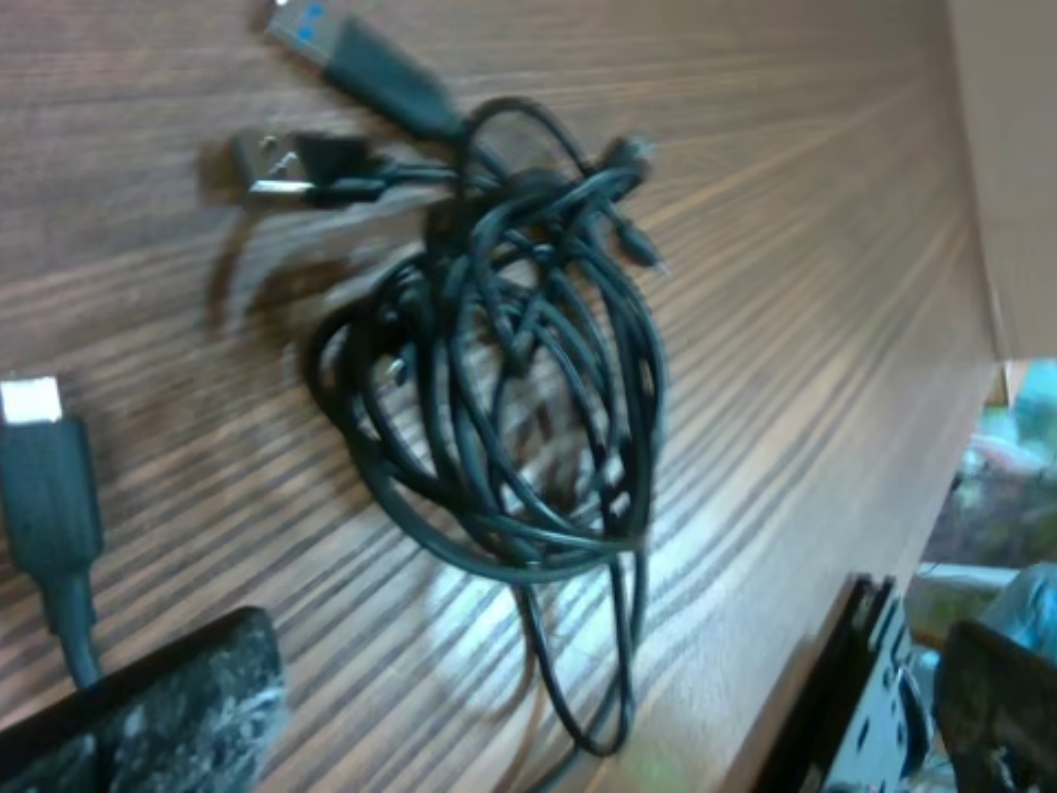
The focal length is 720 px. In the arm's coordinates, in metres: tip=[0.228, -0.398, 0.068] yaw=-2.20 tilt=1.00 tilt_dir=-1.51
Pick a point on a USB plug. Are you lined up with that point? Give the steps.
USB plug: pixel (40, 454)
Where the gripper would land if it went straight down: (301, 584)
Offset right in the image: about -0.047 m
Offset up in the image: about 0.025 m
Image right, in the arm's axes = (cos(yaw), sin(yaw)) = (cos(-2.20), sin(-2.20)) = (-0.589, -0.808)
Image up, in the arm's axes = (-sin(yaw), cos(yaw)) = (0.808, -0.589)
Move = offset right * image right + offset up * image up = -0.047 * (-0.589, -0.808) + 0.025 * (0.808, -0.589) = (0.048, 0.023) m
Target = tip + move = (0.228, -0.398) + (0.048, 0.023) = (0.276, -0.375) m
Length of the move = sqrt(0.048^2 + 0.023^2) = 0.053 m
Lined up (within 0.02 m)? 0.053 >= 0.02, so no
